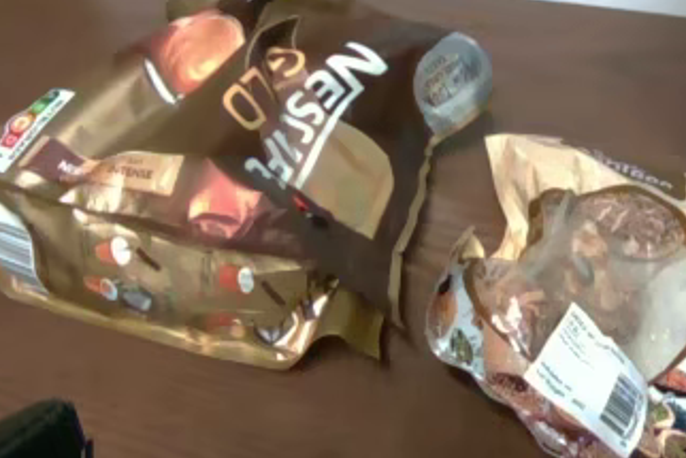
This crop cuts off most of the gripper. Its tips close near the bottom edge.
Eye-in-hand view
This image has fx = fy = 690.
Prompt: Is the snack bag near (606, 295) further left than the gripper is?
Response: No

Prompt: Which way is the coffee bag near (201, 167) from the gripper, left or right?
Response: My answer: left.

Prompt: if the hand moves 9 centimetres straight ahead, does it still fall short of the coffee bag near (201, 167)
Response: Yes

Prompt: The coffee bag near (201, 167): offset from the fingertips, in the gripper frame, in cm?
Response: It's 9.0 centimetres left, 3.8 centimetres down and 18.4 centimetres forward in the gripper's frame.

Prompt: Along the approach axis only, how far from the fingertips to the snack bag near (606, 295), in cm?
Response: About 18.2 centimetres, forward only.

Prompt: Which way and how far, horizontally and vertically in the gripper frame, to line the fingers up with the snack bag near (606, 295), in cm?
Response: In the tool frame, pointing the fingers straight at the snack bag near (606, 295) calls for a shift of 7.8 centimetres right and 9.8 centimetres down.

